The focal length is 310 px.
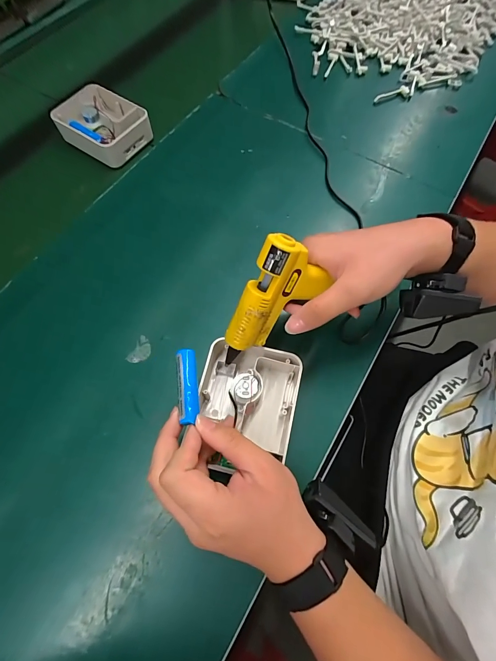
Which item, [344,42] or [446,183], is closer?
[446,183]

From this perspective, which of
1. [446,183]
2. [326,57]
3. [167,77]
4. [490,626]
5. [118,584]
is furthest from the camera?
[167,77]

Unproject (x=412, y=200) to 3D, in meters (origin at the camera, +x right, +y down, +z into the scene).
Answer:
(0.261, -0.207, 0.499)

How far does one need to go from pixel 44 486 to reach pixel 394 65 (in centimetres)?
83.8

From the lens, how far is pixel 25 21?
0.631 meters

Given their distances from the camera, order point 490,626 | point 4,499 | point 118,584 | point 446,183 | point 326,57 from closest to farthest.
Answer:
point 490,626 < point 118,584 < point 4,499 < point 446,183 < point 326,57

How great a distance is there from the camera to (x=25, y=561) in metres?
0.296

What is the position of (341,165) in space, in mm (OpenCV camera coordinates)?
(148, -261, 498)

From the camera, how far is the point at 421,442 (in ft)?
1.204

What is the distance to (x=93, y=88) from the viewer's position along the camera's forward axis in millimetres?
506

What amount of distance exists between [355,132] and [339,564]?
0.584 m

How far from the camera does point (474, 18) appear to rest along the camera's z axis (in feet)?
2.029

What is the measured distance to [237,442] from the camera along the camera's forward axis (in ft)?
0.844

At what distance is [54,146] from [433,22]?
73.1 centimetres

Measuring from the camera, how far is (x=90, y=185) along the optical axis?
46.6cm

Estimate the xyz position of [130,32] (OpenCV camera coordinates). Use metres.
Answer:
(-0.302, -0.770, 0.812)

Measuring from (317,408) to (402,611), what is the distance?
0.825ft

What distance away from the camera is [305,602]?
0.782ft

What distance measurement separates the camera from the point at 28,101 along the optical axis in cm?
52.3

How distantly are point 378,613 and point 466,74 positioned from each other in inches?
32.02

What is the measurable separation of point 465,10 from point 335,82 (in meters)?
0.345

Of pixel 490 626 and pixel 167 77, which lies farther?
pixel 167 77

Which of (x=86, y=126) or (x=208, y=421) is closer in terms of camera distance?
(x=208, y=421)
